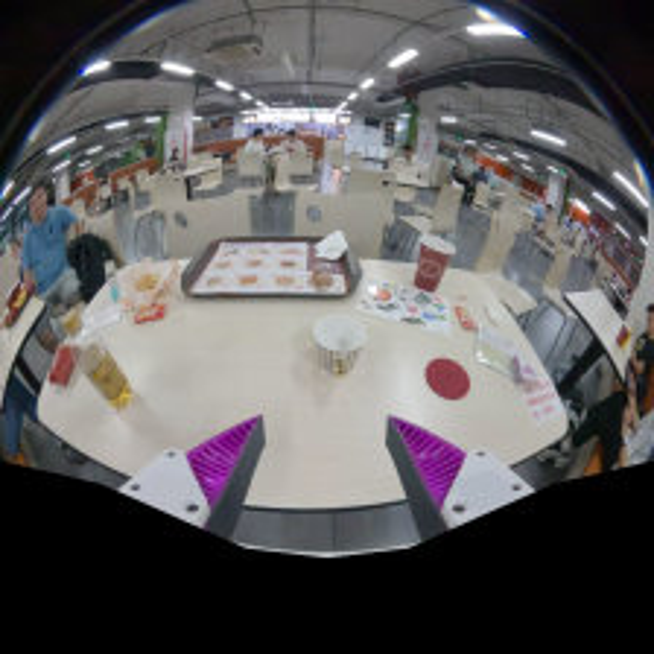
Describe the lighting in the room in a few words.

Bright, from white ceiling lights.

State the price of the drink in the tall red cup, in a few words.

Can't tell from the photo.

Does the gap between the lens and the pale beige rectangular table located at (264, 395) exceed 60 cm?

No

Is point (430, 413) more in the foreground than point (293, 345)?

Yes

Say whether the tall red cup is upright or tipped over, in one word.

Upright

